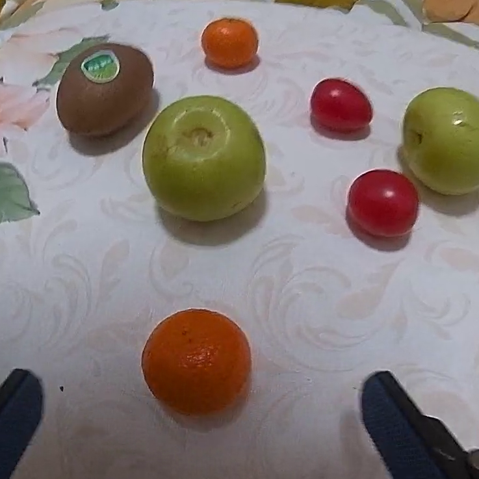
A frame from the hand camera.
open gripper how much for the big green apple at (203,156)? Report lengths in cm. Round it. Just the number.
5
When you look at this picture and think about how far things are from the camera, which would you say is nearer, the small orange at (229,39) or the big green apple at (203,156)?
big green apple
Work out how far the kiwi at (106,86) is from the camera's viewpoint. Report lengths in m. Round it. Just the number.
0.18
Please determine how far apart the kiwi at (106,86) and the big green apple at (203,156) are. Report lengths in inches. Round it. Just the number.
3
